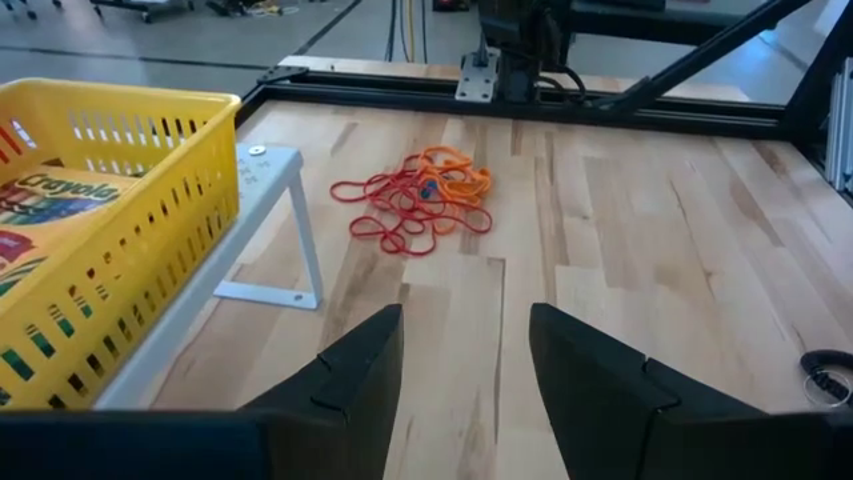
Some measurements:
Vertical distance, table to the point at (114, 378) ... 0.140 metres
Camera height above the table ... 0.276 metres
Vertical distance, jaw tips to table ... 0.188 metres
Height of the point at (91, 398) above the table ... 0.144 metres
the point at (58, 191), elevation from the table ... 0.175 metres
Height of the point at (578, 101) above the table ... 0.021 metres
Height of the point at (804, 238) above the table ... 0.000 metres
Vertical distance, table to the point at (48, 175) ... 0.174 metres
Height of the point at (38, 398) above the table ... 0.163 metres
